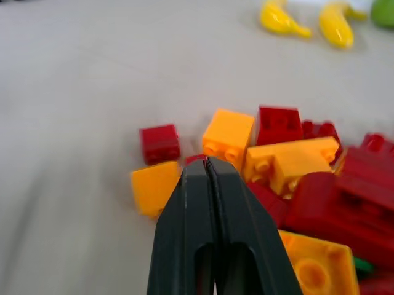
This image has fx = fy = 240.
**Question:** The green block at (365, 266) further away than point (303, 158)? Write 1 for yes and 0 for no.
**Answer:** 0

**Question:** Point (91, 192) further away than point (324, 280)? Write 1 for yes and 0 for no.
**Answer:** 1

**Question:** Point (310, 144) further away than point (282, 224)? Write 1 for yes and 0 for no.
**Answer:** 1

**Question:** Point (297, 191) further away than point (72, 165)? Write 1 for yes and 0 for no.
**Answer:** 0

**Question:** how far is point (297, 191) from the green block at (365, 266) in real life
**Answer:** 0.047 meters

